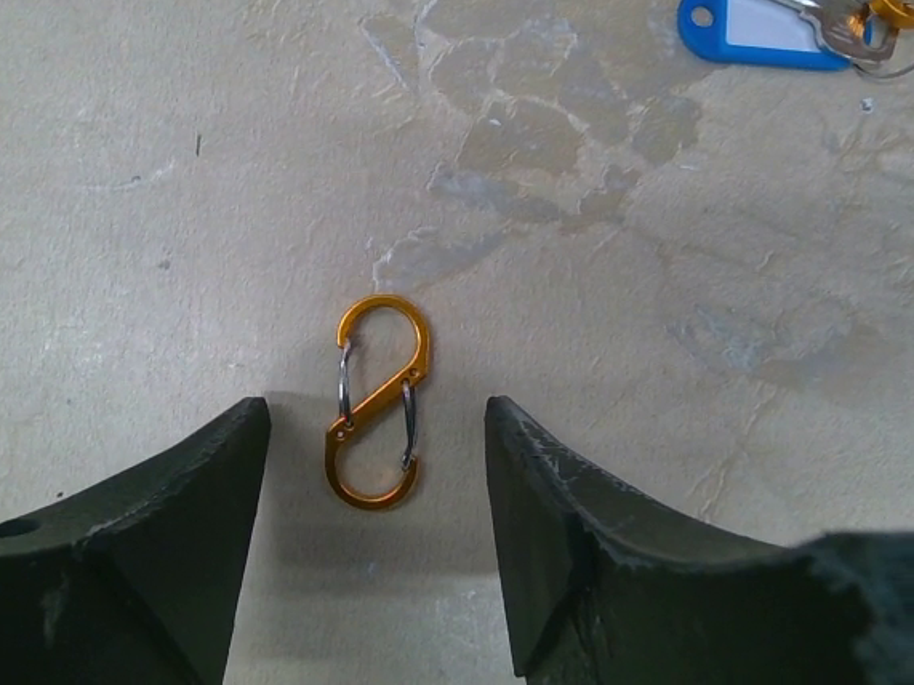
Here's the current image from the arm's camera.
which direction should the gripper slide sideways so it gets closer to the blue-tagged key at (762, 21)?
right
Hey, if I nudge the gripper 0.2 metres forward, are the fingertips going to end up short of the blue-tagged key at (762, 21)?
No.
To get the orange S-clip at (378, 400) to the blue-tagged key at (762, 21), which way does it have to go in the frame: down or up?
up
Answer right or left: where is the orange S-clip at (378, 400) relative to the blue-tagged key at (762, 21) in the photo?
left
